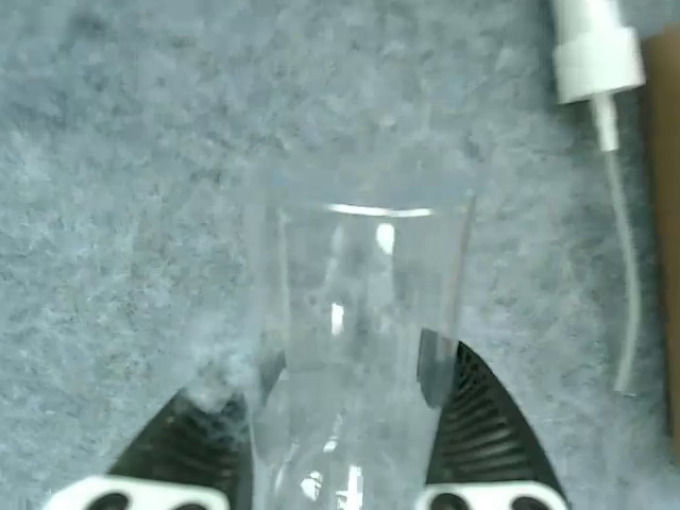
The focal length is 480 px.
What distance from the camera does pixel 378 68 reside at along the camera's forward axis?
0.16m

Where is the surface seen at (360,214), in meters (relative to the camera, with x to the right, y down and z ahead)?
(0.003, -0.013, 0.150)

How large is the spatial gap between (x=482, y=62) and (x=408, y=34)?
0.03 meters

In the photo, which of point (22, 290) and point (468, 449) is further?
point (22, 290)

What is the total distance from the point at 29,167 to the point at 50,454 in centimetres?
11.4

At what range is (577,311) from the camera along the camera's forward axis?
176 millimetres

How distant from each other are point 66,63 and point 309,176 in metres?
0.09

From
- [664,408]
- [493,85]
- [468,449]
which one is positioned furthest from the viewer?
[664,408]

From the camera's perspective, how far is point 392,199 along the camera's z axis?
6.08 inches

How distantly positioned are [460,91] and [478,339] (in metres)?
0.09

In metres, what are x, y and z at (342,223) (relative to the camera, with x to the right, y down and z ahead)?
(-0.003, -0.010, 0.151)

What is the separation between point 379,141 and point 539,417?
122 mm

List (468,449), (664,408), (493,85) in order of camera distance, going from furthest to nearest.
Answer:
1. (664,408)
2. (493,85)
3. (468,449)

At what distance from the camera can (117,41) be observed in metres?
0.16

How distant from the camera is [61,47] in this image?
0.16 meters

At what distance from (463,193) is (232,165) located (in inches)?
3.20

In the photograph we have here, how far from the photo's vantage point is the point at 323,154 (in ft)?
0.54

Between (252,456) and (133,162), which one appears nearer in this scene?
(252,456)

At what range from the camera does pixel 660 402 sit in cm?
18.4

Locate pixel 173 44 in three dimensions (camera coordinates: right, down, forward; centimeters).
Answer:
(-5.9, -7.0, 15.8)

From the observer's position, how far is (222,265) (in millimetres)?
174

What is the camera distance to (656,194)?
165 millimetres
